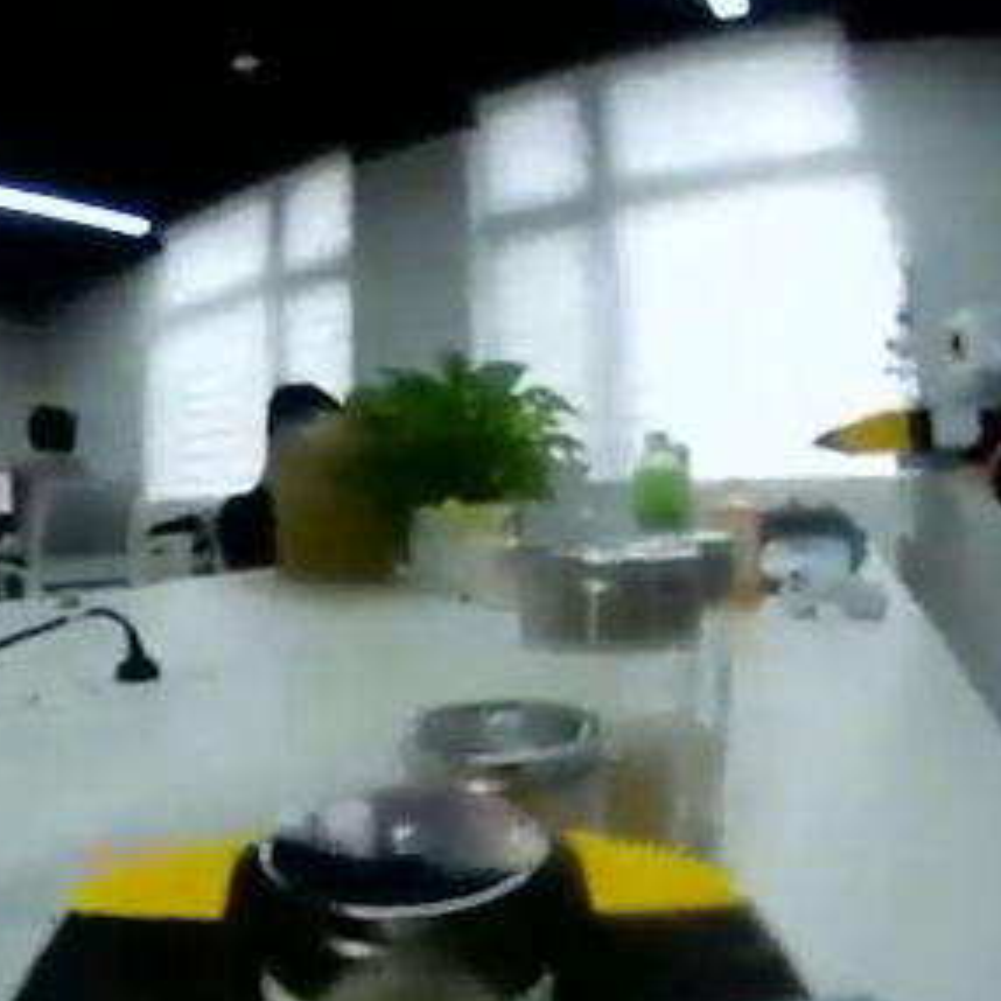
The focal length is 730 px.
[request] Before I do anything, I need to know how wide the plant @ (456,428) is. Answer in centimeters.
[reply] About 34.9 centimeters.
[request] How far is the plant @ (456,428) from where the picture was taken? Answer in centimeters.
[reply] 104.8 centimeters, roughly.
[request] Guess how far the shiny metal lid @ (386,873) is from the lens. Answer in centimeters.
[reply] It's 9.2 centimeters away.
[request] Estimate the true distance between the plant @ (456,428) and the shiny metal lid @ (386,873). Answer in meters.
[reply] Roughly 0.975 meters in a straight line.
